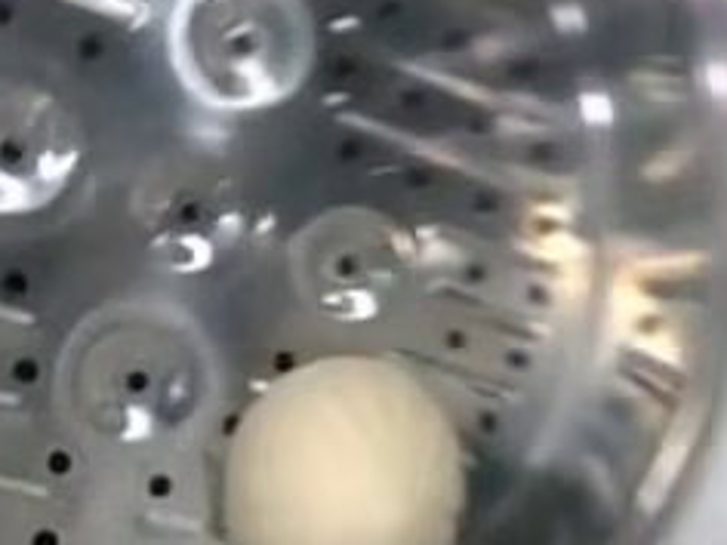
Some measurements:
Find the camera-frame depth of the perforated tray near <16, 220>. 28.7 cm
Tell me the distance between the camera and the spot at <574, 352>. 32.7 cm
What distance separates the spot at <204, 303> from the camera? 30.4 cm
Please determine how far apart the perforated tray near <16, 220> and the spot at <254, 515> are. 10.5 cm
